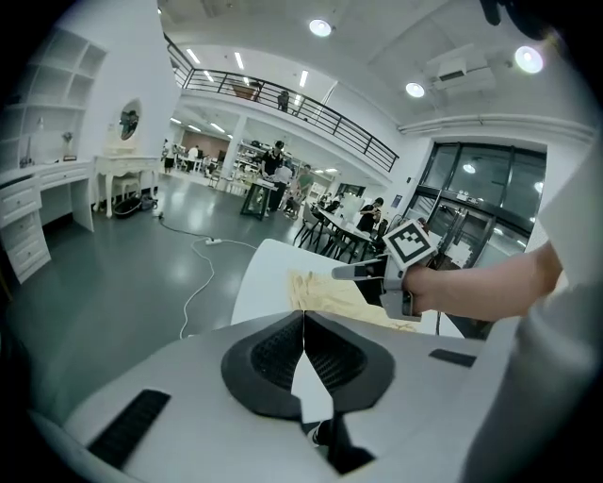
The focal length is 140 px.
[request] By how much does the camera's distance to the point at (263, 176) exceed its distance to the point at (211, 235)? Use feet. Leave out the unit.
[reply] 3.9
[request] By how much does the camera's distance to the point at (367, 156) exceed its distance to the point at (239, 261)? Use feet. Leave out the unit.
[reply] 9.3
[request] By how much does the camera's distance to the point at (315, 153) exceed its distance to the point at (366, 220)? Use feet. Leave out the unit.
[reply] 5.9
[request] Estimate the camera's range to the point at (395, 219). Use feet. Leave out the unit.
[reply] 13.8
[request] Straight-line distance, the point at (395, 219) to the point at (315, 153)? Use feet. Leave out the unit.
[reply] 12.5
